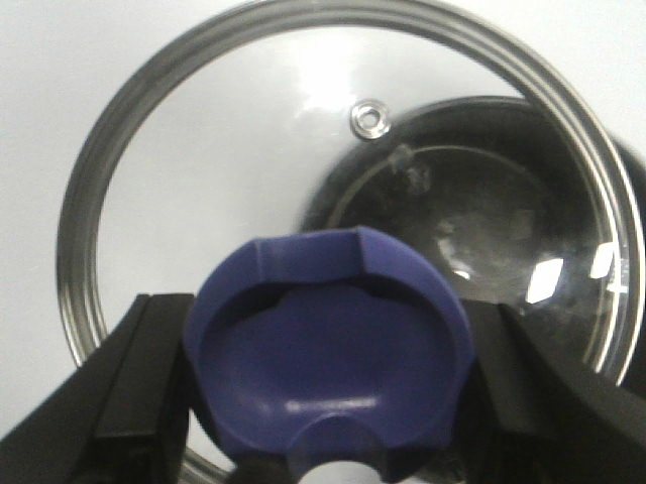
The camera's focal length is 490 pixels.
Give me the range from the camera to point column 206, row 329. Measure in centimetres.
8.6 centimetres.
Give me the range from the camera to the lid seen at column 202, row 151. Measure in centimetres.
30.4 centimetres.
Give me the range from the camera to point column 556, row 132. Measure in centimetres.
19.9 centimetres.
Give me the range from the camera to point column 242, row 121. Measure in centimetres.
30.4 centimetres.
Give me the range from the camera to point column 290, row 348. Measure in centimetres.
9.1 centimetres.
